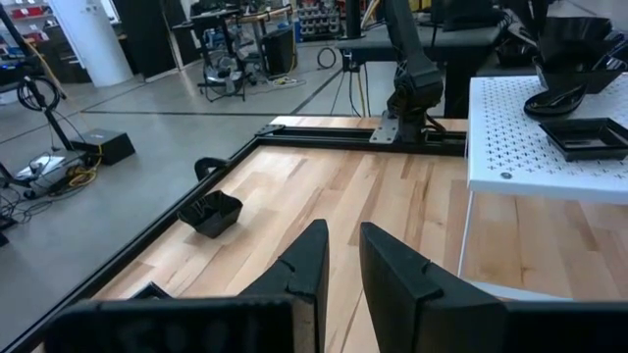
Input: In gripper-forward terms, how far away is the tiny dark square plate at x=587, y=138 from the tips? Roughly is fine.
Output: 21 cm
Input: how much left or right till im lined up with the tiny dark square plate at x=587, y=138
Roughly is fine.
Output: right by 25 cm
